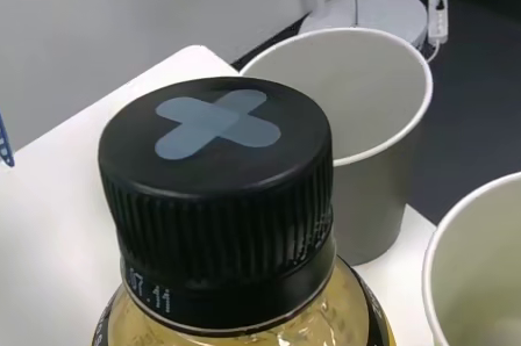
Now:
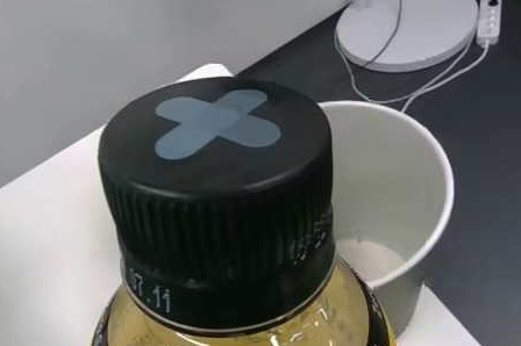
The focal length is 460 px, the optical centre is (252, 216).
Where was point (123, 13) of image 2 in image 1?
[95, 18]
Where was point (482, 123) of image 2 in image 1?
[438, 112]
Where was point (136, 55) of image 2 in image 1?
[108, 59]
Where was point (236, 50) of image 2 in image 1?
hidden
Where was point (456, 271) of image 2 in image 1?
hidden
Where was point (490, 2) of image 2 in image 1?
[437, 7]
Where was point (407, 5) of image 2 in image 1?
[363, 11]
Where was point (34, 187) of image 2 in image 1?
[25, 162]
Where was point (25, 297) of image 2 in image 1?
[25, 258]
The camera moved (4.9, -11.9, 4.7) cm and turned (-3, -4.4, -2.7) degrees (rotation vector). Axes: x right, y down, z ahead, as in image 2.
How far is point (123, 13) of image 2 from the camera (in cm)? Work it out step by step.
Same point in image 1: (95, 18)
Lens distortion: small
Corrected for the turn = (95, 18) rotated by (3, 4.4, 2.7) degrees = (140, -13)
Parallax in y = -13 - 13 = -26 px
Pixels from centre = -13 - 216 = -229 px
Depth = (focal length * move down - pixels from centre * move ahead) / parallax = (460 * (-11.9) - (-229) * 4.7) / (-26) = (-5474 - (-1076.3)) / (-26) = -4397.7 / (-26) = 169.1 cm
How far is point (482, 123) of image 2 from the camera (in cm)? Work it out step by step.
Same point in image 1: (438, 112)
Lens distortion: small
Corrected for the turn = (438, 112) rotated by (3, 4.4, 2.7) degrees = (489, 92)
Parallax in y = 92 - 123 = -31 px
Pixels from centre = 92 - 216 = -124 px
Depth = (focal length * move down - pixels from centre * move ahead) / parallax = (460 * (-11.9) - (-124) * 4.7) / (-31) = (-5474 - (-582.8)) / (-31) = -4891.2 / (-31) = 157.8 cm
